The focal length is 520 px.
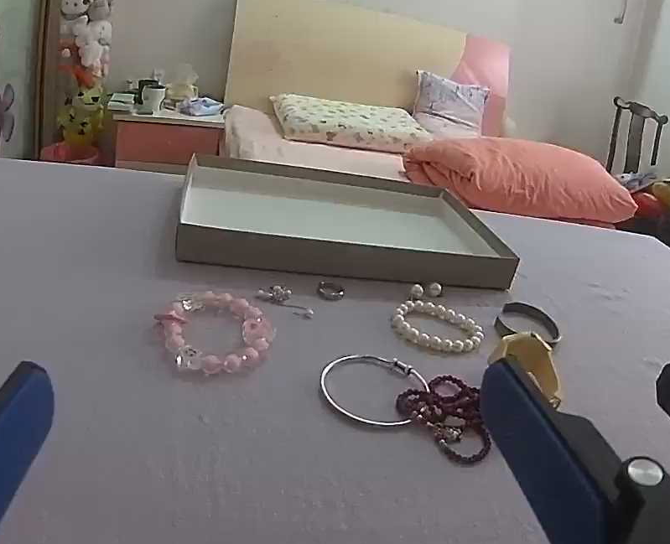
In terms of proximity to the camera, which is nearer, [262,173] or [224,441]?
[224,441]

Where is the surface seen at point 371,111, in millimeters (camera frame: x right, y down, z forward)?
(174, -709, 2221)

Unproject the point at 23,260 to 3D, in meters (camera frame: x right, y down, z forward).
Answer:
(-0.245, -0.005, 0.354)

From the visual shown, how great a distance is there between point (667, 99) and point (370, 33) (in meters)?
1.916

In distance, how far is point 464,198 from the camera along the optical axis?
58.36 inches

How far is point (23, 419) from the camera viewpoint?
3.41 inches

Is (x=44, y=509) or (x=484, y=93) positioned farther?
(x=484, y=93)

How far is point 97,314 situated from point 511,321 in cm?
33.9

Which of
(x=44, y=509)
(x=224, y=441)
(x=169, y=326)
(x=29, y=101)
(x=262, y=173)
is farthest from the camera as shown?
(x=29, y=101)

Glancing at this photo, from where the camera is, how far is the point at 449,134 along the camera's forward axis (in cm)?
225.4

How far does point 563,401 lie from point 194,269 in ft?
1.005

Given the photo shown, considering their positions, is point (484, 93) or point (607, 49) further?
point (607, 49)

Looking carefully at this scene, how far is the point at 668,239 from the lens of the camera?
7.432 ft

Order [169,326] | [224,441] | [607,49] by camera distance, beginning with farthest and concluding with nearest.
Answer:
1. [607,49]
2. [169,326]
3. [224,441]

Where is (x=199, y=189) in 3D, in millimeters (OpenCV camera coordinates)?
(-149, -91, 553)

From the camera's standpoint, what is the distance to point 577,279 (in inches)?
21.90

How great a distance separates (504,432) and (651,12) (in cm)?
363.3

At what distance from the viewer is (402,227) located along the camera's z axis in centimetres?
58.0

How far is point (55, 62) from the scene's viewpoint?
1.879 metres

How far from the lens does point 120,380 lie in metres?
0.276

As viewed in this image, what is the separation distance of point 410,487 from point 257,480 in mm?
80

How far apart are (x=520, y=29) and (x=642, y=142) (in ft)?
3.217

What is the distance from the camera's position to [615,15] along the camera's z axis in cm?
259.8
